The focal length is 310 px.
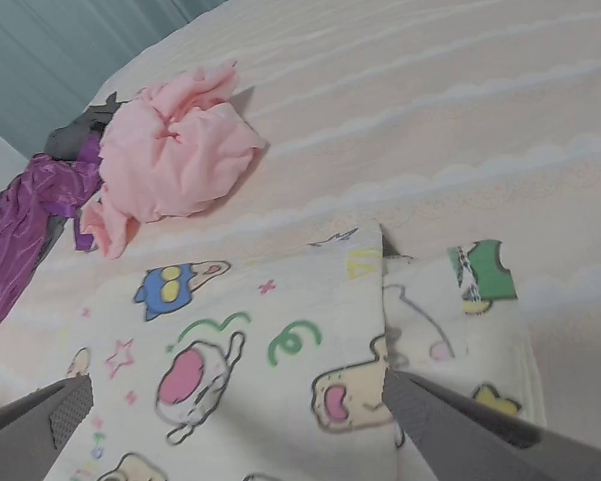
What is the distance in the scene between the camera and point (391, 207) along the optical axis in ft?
0.614

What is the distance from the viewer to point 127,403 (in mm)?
129

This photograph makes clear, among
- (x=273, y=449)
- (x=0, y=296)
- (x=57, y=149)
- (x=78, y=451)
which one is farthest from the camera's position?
(x=57, y=149)

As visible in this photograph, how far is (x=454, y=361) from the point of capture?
0.105 m

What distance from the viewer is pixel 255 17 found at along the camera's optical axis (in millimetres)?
575

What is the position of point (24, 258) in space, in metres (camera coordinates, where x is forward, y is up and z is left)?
(0.338, -0.031, 0.397)

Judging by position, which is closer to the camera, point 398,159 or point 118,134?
point 398,159

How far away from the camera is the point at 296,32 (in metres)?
0.415

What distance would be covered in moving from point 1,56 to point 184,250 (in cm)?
203.9

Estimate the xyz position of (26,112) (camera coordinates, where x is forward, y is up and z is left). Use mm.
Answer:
(1381, 825, 1704)

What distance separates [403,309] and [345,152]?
14.5 cm

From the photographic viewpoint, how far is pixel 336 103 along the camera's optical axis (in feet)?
0.879

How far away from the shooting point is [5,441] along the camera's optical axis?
0.125ft

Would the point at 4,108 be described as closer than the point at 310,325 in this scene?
No

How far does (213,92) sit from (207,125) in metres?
0.099

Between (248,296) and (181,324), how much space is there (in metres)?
0.037

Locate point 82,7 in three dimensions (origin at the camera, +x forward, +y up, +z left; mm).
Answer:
(994, 1117, 970)

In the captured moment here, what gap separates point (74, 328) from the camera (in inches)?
6.70

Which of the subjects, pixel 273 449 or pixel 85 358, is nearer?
pixel 273 449

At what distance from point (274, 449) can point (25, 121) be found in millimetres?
2373

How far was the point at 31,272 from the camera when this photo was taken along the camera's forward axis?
34.4 centimetres

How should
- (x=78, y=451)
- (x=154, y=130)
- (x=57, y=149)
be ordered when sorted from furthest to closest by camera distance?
(x=57, y=149), (x=154, y=130), (x=78, y=451)

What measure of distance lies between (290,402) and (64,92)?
2039 mm
